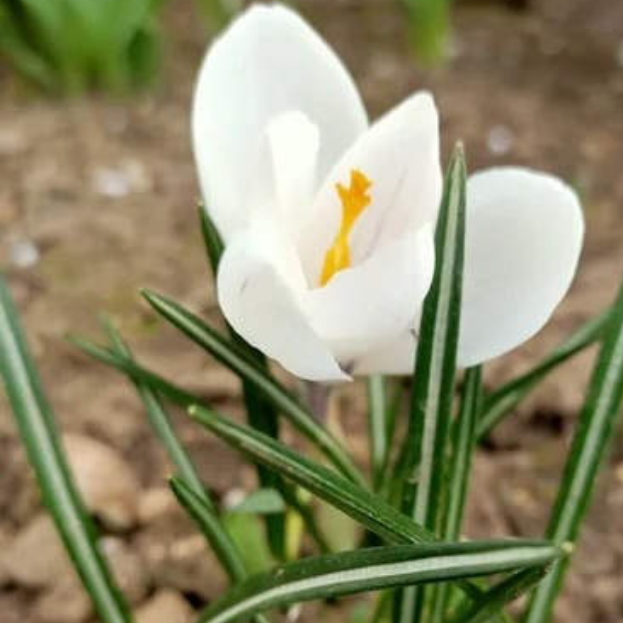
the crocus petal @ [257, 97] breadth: 2.5 cm
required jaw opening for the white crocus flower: 5.9 cm
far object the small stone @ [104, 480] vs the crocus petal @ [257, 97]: the small stone
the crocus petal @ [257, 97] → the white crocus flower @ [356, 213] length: 2.6 cm
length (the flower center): 1.6 cm
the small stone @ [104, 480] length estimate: 2.1 cm
